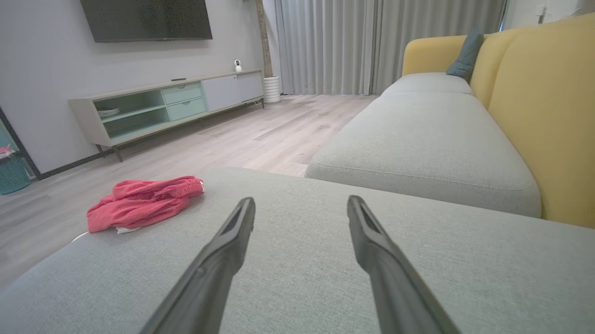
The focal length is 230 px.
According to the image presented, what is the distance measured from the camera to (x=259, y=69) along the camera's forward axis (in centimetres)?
302.2

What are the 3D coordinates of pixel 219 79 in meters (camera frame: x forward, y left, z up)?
(2.476, 0.863, 1.162)

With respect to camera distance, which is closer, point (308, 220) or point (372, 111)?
point (308, 220)

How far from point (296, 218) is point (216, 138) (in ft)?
6.557

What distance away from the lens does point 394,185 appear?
564 mm

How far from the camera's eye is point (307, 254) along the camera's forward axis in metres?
0.292

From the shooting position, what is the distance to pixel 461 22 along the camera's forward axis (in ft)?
8.831

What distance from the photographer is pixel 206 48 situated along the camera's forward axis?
269.8cm

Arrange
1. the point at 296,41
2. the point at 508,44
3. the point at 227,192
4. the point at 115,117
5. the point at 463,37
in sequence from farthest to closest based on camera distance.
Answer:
the point at 296,41
the point at 463,37
the point at 115,117
the point at 508,44
the point at 227,192

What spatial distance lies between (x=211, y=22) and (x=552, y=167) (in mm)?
3322

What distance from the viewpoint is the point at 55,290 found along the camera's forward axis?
301mm

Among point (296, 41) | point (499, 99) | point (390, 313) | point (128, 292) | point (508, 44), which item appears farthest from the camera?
point (296, 41)

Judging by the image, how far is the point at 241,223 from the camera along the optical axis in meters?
0.091

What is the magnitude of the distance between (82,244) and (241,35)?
11.532 feet

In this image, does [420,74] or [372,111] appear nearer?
[372,111]

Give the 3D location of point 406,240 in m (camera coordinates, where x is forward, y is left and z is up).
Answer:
(0.297, -0.141, -0.072)

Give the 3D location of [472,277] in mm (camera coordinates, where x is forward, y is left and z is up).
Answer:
(239, -187, -99)

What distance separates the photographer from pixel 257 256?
11.79 inches

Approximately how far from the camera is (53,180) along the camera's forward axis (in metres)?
1.632

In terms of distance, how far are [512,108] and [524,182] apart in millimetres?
505

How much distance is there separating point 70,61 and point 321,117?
7.183 ft

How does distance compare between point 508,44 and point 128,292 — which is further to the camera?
point 508,44

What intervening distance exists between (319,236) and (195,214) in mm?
230
